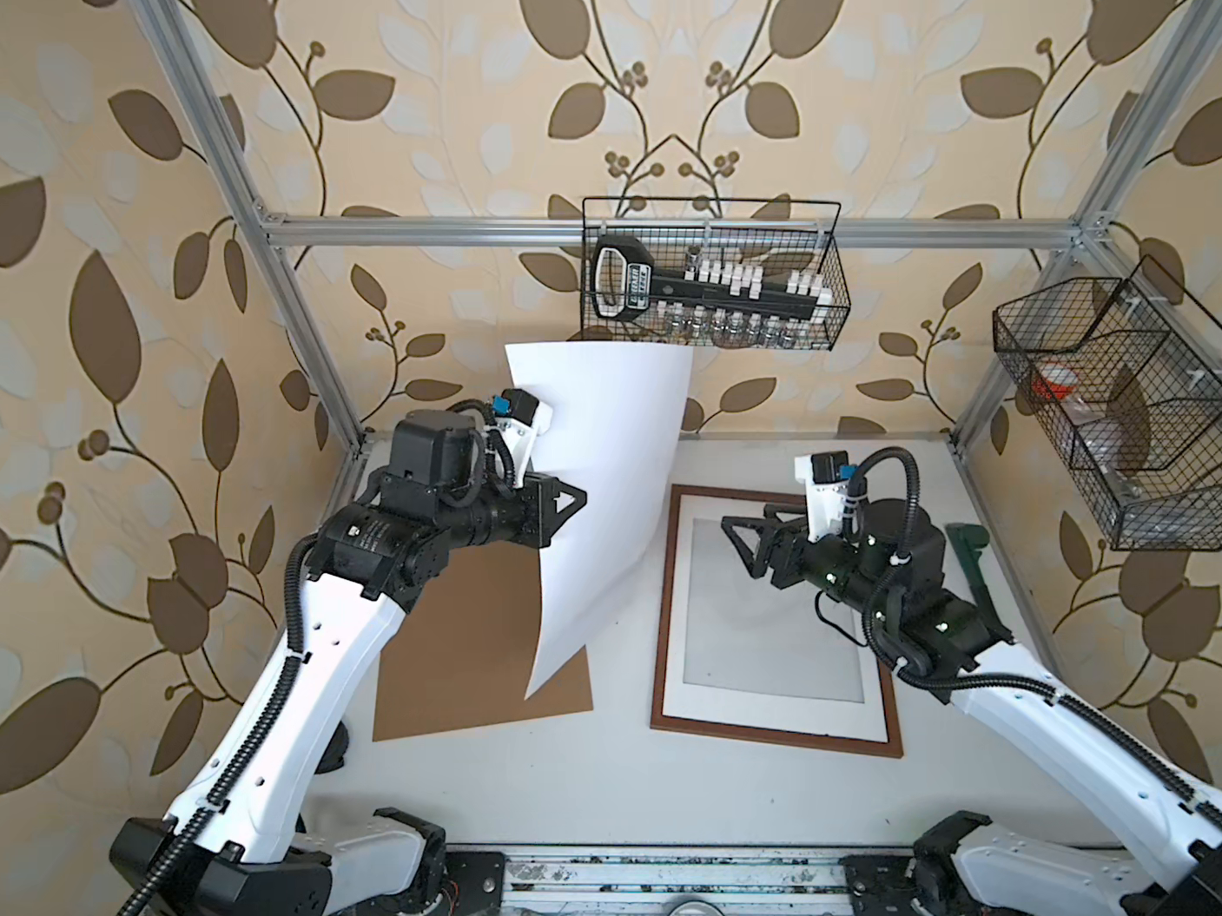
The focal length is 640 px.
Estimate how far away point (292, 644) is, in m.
0.429
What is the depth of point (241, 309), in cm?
92.4
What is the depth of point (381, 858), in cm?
58.1
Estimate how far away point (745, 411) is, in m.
1.219
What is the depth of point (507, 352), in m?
0.655
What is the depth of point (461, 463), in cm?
53.1
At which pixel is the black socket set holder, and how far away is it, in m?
(626, 280), 0.862 m
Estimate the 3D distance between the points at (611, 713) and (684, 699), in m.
0.107
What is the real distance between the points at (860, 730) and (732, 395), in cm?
61.9
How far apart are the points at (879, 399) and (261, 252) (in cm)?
106.5
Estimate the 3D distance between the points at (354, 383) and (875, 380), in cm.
95.6
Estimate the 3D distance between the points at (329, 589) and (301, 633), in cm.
3.5
